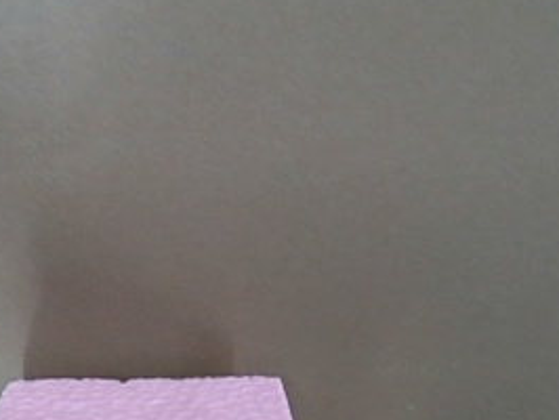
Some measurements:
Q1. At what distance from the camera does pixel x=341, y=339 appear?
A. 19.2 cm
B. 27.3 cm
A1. A

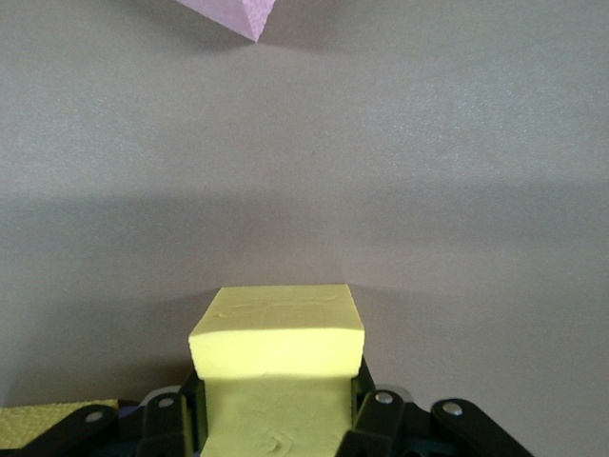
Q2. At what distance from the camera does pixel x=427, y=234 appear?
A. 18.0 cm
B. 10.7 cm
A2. A

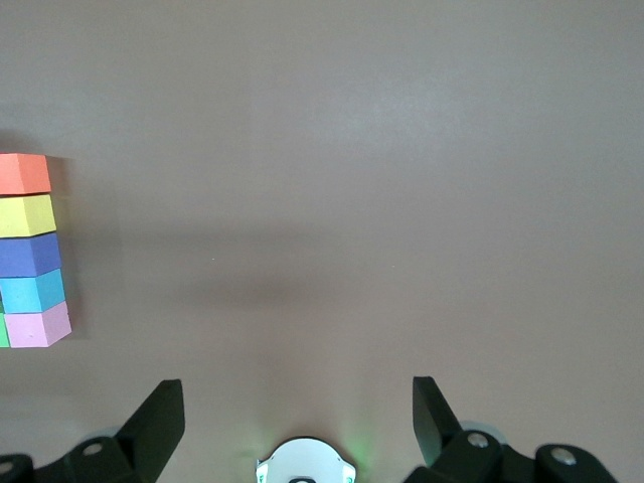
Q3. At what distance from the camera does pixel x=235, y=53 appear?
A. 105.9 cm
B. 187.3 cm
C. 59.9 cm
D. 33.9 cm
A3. C

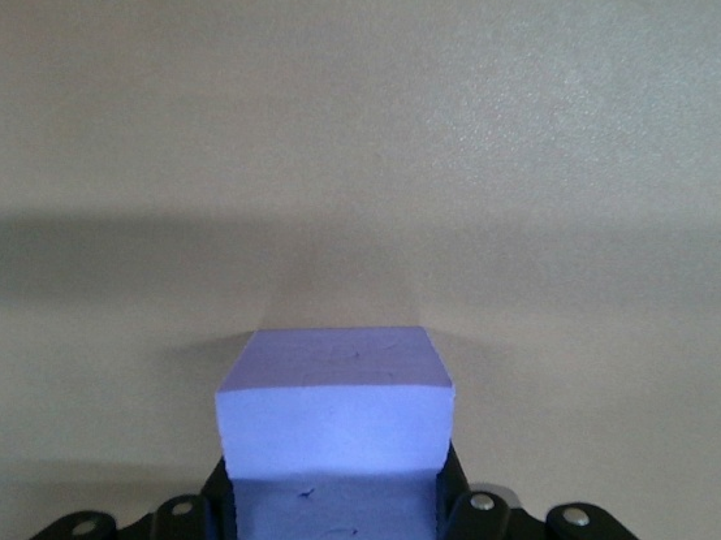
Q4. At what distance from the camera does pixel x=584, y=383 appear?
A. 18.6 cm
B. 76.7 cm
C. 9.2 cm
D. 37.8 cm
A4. A

